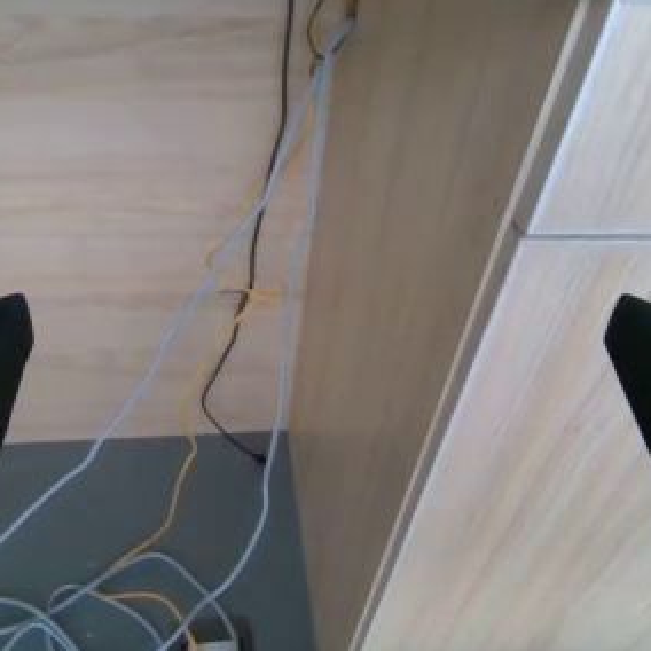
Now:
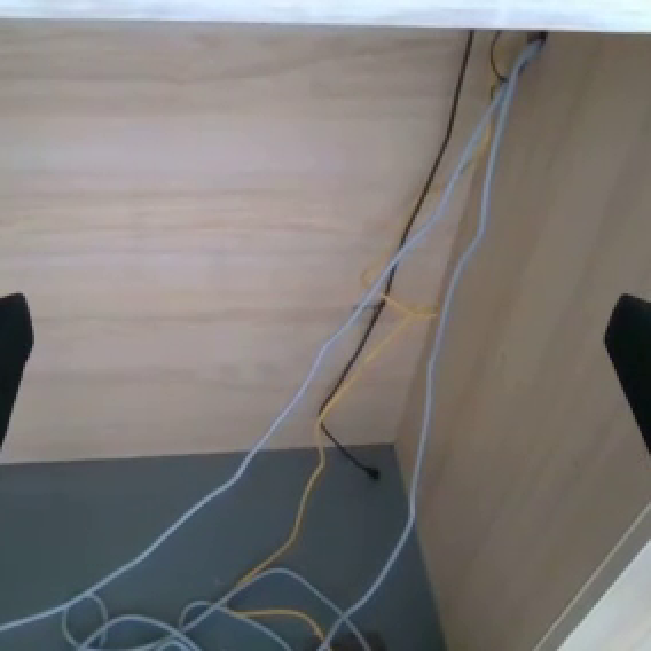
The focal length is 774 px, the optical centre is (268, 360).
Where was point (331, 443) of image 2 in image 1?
[214, 430]
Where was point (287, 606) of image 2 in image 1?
[151, 589]
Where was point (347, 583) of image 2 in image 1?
[214, 567]
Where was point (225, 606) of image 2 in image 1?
[95, 589]
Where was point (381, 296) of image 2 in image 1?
[245, 281]
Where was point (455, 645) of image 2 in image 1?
[318, 631]
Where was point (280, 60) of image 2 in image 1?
[102, 40]
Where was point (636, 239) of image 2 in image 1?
[404, 214]
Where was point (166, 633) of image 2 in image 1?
[31, 615]
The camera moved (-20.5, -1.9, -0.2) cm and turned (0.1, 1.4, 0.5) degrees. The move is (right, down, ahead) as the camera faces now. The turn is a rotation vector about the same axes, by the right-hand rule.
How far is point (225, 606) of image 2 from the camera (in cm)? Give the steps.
In image 1: (95, 589)
Lens distortion: small
Corrected for the turn = (95, 589) rotated by (-0.1, -1.4, -0.5) degrees = (77, 593)
Parallax in x = 77 - 225 = -148 px
Pixels from centre = 77 - 268 = -191 px
Depth = (focal length · move right - pixels from centre · move ahead) / parallax = (774 · (-20.5) - (-191) · (-0.2)) / (-148) = (-15867 - 38.2) / (-148) = -15905.2 / (-148) = 107.5 cm
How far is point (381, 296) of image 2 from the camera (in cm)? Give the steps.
In image 1: (245, 281)
Lens distortion: small
Corrected for the turn = (245, 281) rotated by (-0.1, -1.4, -0.5) degrees = (225, 283)
Parallax in x = 225 - 381 = -156 px
Pixels from centre = 225 - 268 = -43 px
Depth = (focal length · move right - pixels from centre · move ahead) / parallax = (774 · (-20.5) - (-43) · (-0.2)) / (-156) = (-15867 - 8.6) / (-156) = -15875.6 / (-156) = 101.8 cm
